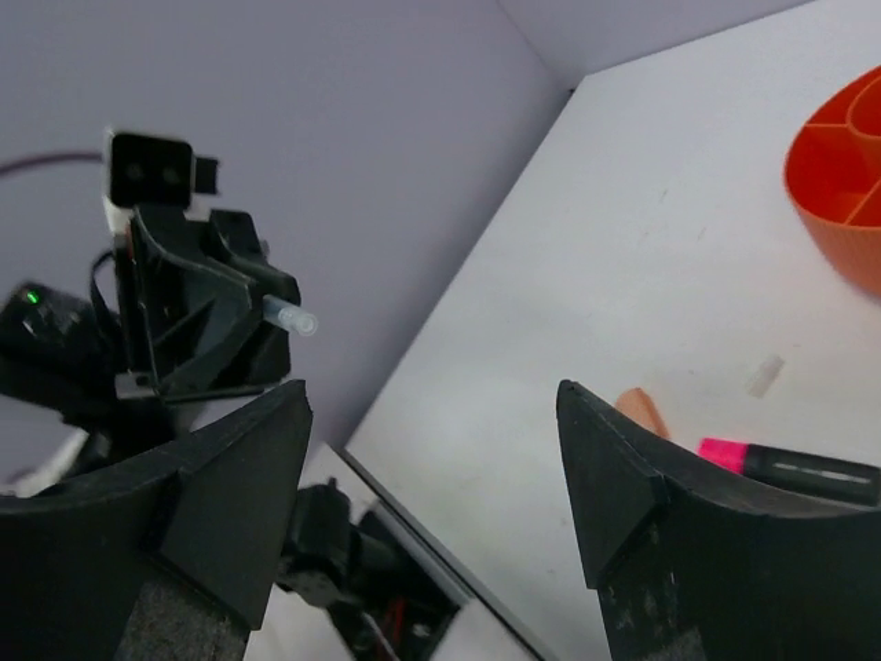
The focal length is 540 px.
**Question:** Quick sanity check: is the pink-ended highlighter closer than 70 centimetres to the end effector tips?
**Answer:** yes

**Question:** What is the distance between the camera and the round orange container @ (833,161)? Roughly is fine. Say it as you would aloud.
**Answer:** thirty-six centimetres

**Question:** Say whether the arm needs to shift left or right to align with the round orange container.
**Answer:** right

